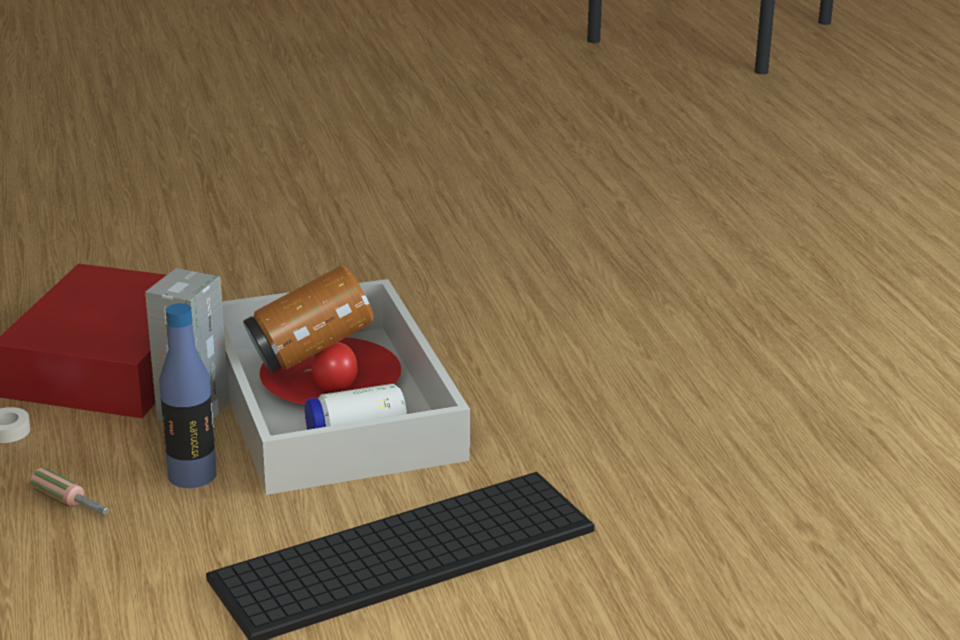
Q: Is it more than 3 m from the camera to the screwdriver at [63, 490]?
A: no
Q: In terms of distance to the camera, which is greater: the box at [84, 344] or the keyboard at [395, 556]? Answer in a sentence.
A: Comparing the box at [84, 344] with the keyboard at [395, 556], the object at greater depth is the box.
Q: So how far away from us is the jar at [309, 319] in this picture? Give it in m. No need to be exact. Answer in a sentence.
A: The jar at [309, 319] lies at roughly 2.2 m from the camera.
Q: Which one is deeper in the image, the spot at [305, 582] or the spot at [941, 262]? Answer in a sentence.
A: Ranking the spot at [941, 262] and the spot at [305, 582] by depth, the farther comes out as the spot at [941, 262].
